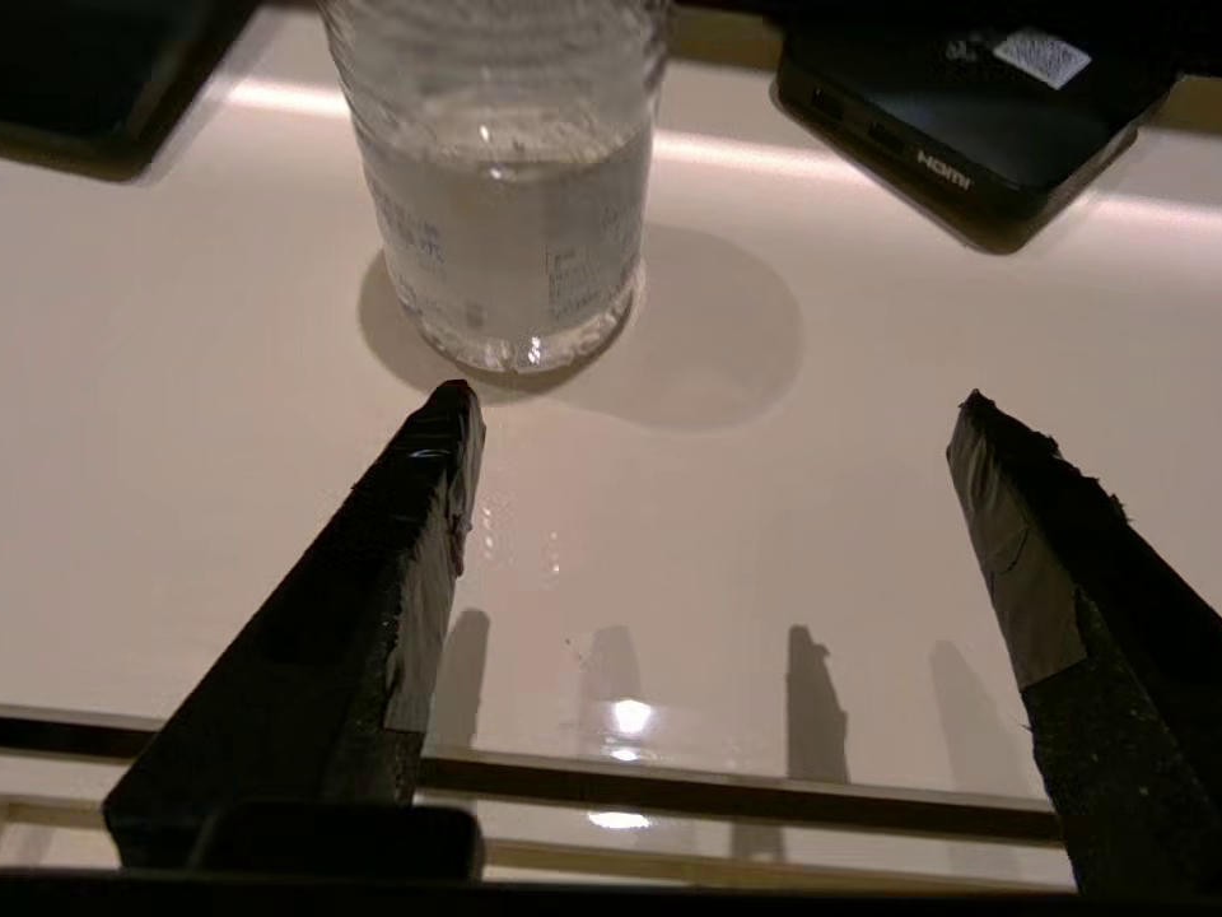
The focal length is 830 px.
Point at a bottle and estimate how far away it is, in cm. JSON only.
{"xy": [502, 87], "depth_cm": 15.5}
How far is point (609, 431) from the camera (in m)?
0.211
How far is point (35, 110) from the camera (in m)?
0.235
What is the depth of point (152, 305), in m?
0.214
